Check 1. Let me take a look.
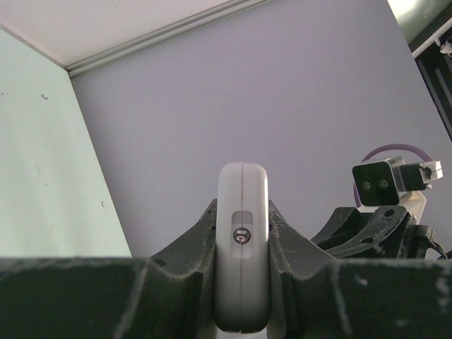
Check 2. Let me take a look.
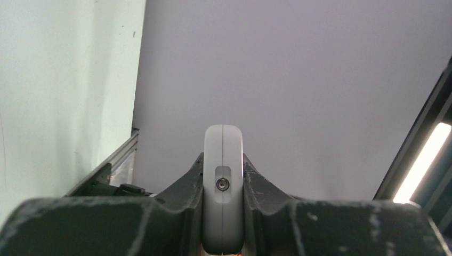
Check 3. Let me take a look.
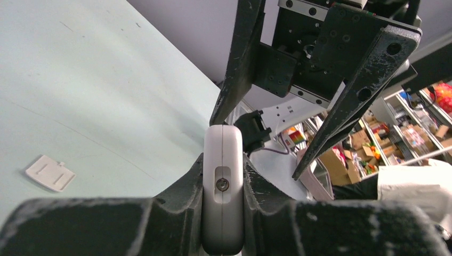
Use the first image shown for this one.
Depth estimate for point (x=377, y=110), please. 827 millimeters.
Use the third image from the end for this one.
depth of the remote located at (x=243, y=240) 92 millimeters.
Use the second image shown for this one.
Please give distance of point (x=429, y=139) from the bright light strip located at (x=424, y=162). 199 millimeters.
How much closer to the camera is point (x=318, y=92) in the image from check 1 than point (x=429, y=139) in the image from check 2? 1034 millimeters.
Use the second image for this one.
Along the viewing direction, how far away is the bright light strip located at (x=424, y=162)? 1874 millimeters.
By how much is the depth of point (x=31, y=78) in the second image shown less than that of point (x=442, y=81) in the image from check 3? 502 millimeters.
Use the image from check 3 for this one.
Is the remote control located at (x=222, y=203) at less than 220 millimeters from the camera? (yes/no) Yes.
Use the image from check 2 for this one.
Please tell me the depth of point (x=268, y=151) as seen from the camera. 823 millimeters.
